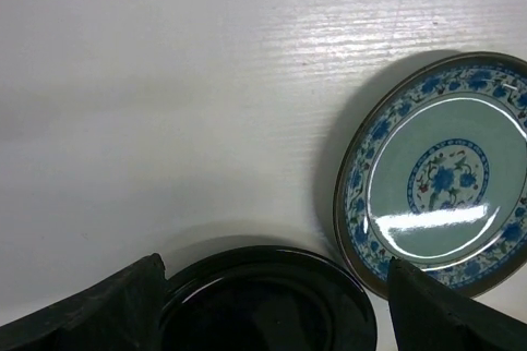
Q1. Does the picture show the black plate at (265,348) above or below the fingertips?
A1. Below.

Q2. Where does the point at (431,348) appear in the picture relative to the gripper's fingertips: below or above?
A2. Below.

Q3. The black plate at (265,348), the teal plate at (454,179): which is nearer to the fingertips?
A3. The black plate.

